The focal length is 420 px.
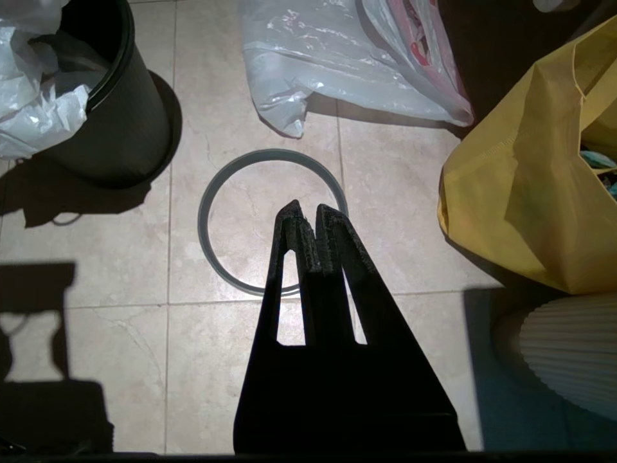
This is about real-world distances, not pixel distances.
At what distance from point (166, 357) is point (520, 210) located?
557 millimetres

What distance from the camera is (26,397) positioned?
61.3cm

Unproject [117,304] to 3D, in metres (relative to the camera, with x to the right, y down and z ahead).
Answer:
(-0.312, 0.119, 0.651)

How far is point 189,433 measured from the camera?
1.998ft

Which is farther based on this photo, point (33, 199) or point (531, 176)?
point (33, 199)

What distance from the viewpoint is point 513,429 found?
2.030ft

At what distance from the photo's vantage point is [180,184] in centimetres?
69.7

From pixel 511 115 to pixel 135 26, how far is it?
2.215 ft

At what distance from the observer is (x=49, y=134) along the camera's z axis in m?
0.43

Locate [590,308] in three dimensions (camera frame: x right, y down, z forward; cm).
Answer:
(30.9, 8.5, 46.5)

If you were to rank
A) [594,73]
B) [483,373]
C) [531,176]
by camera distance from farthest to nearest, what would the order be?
[483,373]
[531,176]
[594,73]

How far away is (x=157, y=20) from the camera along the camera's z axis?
76.5 cm

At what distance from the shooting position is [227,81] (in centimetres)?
74.1

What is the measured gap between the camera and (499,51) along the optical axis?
0.76 m

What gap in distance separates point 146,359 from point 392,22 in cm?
65.4

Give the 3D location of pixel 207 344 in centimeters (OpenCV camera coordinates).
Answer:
(-16.1, 17.9, 63.9)

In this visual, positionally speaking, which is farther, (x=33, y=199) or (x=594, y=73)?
(x=33, y=199)

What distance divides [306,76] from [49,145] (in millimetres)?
408

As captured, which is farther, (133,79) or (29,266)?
(29,266)

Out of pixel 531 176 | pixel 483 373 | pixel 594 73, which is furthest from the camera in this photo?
pixel 483 373

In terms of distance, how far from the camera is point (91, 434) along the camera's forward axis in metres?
0.60

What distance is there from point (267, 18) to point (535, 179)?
0.50 m

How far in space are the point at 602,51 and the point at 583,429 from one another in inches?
20.70
